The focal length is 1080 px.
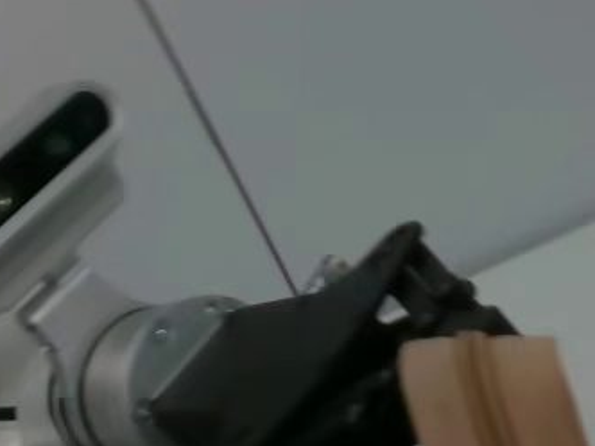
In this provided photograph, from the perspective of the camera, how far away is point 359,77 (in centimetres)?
70.8

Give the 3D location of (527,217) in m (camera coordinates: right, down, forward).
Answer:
(0.164, -0.004, 0.762)

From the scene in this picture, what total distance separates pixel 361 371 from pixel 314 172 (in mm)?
472

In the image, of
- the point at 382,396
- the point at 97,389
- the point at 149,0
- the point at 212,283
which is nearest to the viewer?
the point at 382,396

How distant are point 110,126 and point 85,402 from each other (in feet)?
0.293

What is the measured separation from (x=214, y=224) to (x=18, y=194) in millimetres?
411

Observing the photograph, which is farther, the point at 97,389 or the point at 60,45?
the point at 60,45

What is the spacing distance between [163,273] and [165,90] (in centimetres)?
13.2

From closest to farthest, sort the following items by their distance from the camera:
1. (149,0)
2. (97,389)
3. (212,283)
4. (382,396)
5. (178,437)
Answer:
(382,396)
(178,437)
(97,389)
(149,0)
(212,283)

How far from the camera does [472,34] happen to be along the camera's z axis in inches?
27.65

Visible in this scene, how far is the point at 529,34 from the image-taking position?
2.314 ft

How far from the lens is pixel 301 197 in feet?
2.435

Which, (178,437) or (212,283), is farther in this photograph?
(212,283)

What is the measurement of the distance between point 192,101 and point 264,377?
446mm

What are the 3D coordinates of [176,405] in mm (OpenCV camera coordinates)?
(-34, 51, 308)

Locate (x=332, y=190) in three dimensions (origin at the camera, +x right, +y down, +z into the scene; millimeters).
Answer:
(24, -22, 741)

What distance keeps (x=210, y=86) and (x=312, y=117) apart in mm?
70

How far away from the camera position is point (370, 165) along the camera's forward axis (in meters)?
0.736

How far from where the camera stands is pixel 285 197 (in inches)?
29.18

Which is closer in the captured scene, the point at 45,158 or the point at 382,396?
the point at 382,396

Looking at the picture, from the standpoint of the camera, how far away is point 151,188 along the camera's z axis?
730 mm

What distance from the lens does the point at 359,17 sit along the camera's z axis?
2.269 feet

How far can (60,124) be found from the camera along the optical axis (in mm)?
346
